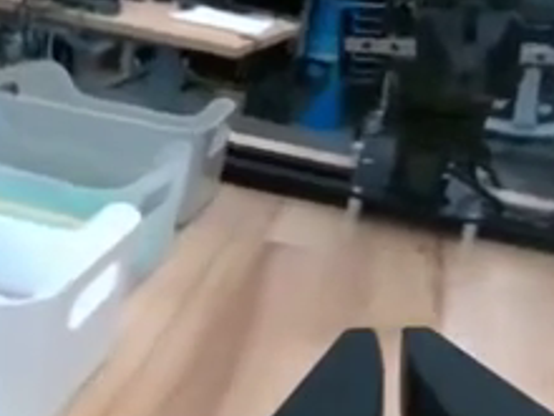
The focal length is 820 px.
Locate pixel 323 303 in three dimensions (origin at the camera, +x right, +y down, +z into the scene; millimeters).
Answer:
(34, 68, 572)

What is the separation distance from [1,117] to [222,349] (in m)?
0.277

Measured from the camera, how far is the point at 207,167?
0.688 metres

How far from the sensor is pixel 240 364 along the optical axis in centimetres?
47.9

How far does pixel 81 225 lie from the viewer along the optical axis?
487 mm

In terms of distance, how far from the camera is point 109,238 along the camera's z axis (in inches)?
16.40

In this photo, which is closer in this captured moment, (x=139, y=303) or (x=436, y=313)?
(x=139, y=303)

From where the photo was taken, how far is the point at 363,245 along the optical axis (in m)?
0.690

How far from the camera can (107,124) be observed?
62.1 centimetres

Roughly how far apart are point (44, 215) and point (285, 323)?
0.546 feet

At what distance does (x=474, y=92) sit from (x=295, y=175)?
0.810 ft

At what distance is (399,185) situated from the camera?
0.754 meters

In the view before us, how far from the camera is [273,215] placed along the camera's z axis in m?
0.721

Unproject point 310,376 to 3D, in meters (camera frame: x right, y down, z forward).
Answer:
(0.004, 0.019, 0.089)

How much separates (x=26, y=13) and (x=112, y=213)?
5.638 ft

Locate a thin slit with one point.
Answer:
[389,361]
